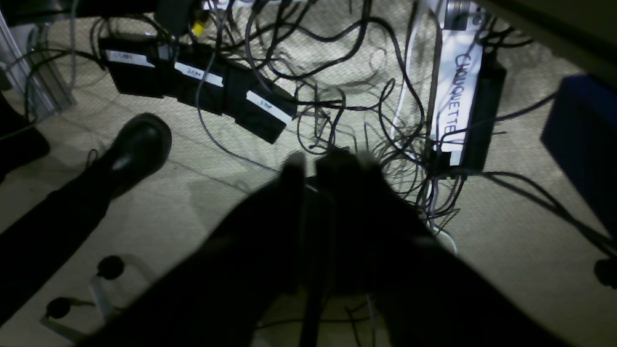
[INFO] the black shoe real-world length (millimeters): 163
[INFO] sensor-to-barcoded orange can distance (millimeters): Can't see any barcoded orange can
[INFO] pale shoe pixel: Not in the image
